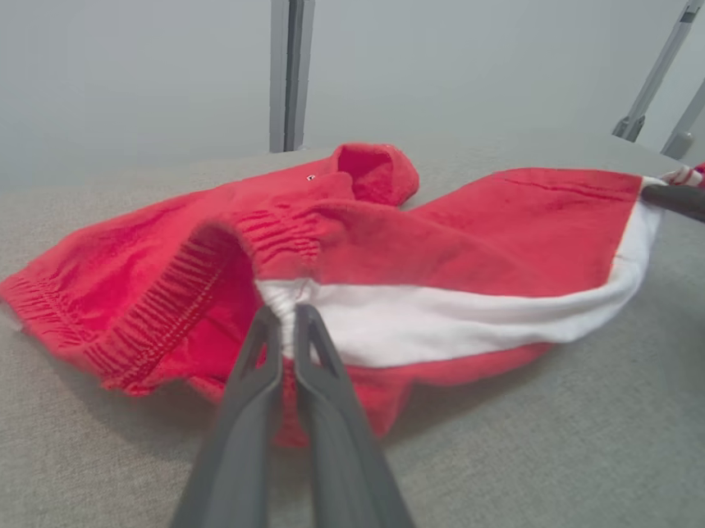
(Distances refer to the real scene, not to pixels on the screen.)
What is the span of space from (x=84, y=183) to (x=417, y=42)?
632 millimetres

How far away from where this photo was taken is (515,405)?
191 millimetres

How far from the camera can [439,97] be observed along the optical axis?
2.725 feet

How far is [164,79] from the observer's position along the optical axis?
54.7 centimetres

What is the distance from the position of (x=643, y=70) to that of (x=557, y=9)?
380 mm

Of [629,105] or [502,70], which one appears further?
[629,105]

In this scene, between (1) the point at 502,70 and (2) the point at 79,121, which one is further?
(1) the point at 502,70

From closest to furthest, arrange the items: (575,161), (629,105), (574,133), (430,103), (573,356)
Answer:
(573,356), (575,161), (574,133), (430,103), (629,105)

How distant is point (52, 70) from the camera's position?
467 millimetres

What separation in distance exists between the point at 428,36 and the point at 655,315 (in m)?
0.645

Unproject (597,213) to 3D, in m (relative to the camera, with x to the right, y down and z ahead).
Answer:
(0.133, -0.027, 0.242)

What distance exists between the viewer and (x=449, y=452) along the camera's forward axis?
0.551 ft

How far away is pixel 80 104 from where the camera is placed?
503 millimetres

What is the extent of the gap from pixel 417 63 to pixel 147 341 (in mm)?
767

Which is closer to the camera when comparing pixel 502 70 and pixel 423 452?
pixel 423 452

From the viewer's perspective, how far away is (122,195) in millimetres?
287

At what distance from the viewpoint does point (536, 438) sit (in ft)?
0.596

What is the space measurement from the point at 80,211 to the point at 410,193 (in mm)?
234

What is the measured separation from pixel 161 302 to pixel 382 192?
17.2 centimetres

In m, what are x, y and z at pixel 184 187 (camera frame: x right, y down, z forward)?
(-0.132, -0.061, 0.307)

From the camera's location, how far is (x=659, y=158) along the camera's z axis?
1.738 ft

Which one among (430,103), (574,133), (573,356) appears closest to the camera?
(573,356)

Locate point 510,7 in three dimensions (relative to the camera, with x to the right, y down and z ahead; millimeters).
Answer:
(283, -464, 791)
